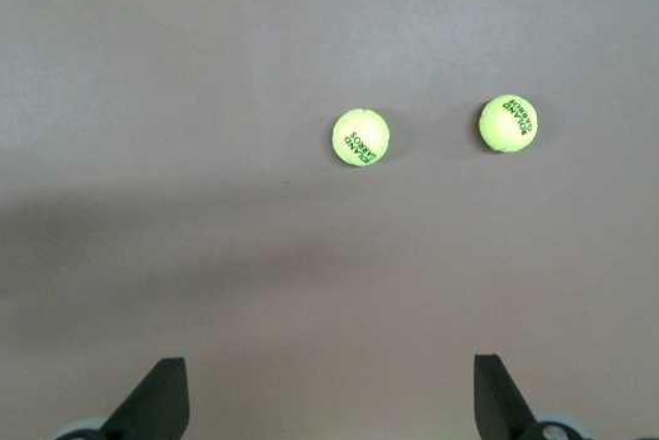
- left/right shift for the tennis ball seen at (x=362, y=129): right: 1.4 centimetres
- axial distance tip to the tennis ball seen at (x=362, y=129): 41.2 centimetres
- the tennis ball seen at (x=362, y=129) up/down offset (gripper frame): up: 8.0 centimetres
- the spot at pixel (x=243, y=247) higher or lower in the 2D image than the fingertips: higher
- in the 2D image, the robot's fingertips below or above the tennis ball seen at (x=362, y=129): below
